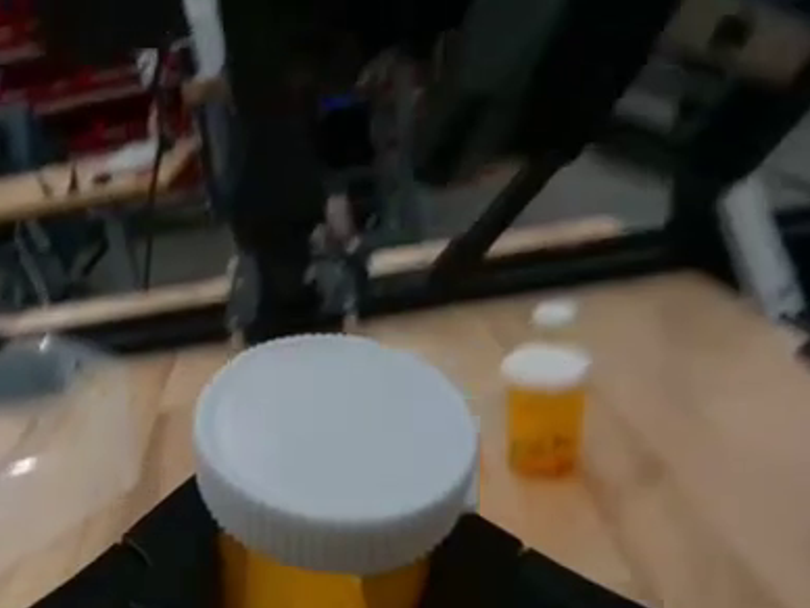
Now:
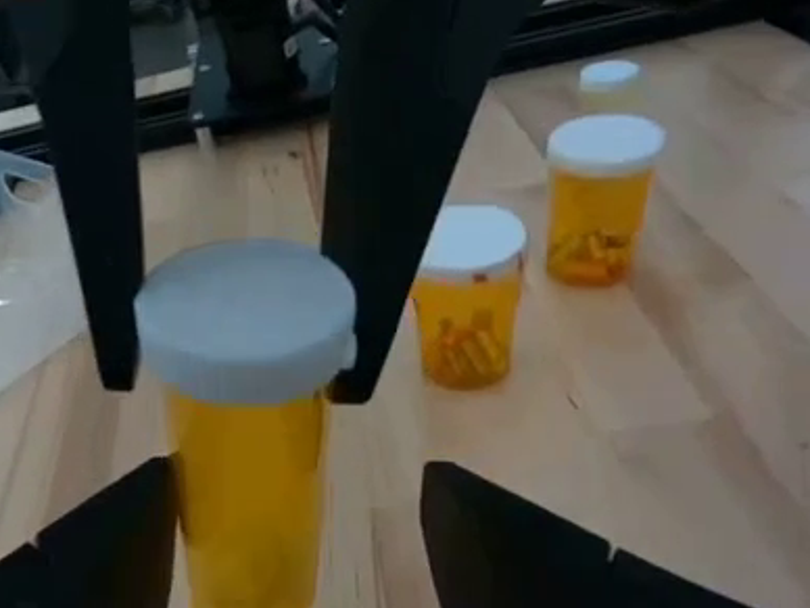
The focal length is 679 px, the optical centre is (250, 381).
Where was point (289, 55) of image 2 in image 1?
[309, 279]
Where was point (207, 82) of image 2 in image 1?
[242, 292]
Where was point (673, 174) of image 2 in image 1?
[614, 390]
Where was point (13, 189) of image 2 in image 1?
[76, 372]
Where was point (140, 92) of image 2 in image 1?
[185, 301]
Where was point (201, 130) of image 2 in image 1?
[236, 330]
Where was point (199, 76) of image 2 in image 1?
[235, 286]
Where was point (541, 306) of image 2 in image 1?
[505, 491]
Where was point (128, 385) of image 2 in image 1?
moved
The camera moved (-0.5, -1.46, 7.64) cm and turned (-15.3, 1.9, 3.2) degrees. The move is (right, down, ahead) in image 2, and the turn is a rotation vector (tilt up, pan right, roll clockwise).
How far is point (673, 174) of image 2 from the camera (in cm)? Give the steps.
Match in image 1: (614, 390)
Lens distortion: small
Corrected for the turn = (614, 390) rotated by (15.3, -1.9, -3.2) degrees = (593, 186)
Shift in x = 593 − 673 = -80 px
Pixels from centre = 593 − 250 = 343 px
Depth = (focal length × move right − pixels from centre × move ahead) ÷ shift = (679 × (-0.5) − 343 × 7.64) ÷ (-80) = (-339.5 − 2620.52) ÷ (-80) = -2960.02 ÷ (-80) = 37.0 cm
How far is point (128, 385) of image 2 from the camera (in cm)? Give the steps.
Match in image 1: it moved, so can't triangulate
Depth by eye ≈ 8.9 cm
